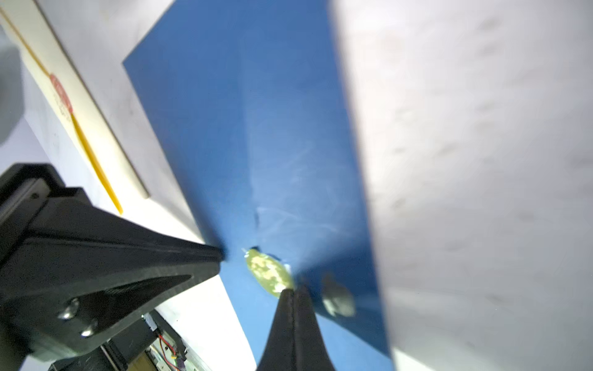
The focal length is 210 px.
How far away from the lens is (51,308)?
0.084 meters

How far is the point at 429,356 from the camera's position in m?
0.074

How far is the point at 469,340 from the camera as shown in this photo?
2.47 inches

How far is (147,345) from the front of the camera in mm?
382

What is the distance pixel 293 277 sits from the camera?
0.320ft

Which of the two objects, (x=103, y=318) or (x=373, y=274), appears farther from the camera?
(x=103, y=318)

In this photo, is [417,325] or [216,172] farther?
[216,172]

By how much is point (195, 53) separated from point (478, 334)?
12.4 cm

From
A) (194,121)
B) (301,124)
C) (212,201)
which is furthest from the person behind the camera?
(212,201)

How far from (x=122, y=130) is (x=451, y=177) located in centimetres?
18.4

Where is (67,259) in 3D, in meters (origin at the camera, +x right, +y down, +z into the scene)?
(-0.094, 0.031, 0.087)

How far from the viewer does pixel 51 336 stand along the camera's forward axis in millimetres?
91

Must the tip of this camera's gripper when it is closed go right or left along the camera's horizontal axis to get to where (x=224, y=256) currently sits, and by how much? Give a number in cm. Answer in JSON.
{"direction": "left", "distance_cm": 4.4}

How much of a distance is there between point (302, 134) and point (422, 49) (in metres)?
0.034

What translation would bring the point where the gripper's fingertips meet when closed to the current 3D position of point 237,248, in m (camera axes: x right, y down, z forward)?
(-0.032, -0.015, 0.023)

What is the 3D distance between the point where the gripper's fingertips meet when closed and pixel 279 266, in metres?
0.015

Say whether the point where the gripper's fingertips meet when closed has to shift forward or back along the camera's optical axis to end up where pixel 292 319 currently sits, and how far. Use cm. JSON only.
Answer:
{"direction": "back", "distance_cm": 2.1}

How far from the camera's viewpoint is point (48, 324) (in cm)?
8.8

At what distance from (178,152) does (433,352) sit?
0.137 meters

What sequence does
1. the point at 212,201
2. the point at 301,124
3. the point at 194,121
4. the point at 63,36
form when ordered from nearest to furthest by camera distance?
the point at 301,124, the point at 194,121, the point at 212,201, the point at 63,36

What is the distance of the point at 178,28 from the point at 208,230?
3.87 inches

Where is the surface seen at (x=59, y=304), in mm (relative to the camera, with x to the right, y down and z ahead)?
(-96, 48, 85)

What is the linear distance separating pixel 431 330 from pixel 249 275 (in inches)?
3.55

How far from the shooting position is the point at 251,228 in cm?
10.2

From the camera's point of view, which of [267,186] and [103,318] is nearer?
[267,186]

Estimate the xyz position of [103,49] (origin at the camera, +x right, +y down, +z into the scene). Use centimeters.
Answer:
(-10.3, -6.7, 11.3)

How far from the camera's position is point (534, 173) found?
41mm
